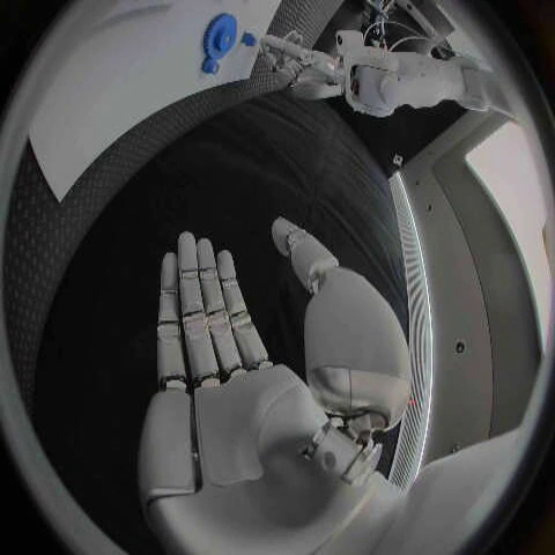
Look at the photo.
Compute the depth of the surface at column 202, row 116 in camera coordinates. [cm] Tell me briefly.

Depth: 21.8 centimeters.

